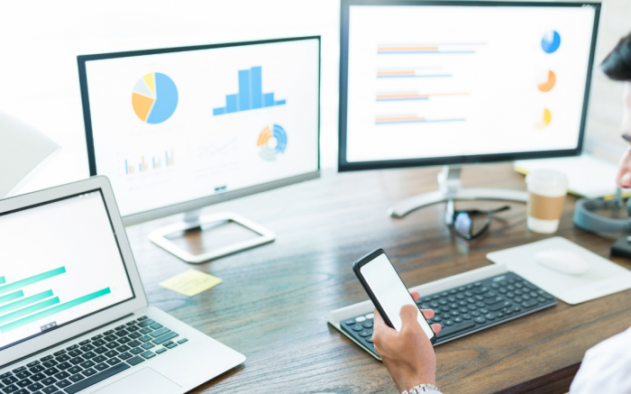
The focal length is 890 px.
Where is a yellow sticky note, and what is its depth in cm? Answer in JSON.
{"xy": [191, 282], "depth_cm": 141.1}
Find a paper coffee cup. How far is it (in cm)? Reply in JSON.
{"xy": [545, 199], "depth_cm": 158.9}
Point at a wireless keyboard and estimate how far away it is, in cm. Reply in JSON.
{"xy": [466, 308], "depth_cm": 133.8}
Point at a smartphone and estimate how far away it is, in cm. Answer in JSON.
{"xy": [387, 289], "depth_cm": 123.2}
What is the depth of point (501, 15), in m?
1.61
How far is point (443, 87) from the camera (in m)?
1.63
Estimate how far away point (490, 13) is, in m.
1.60
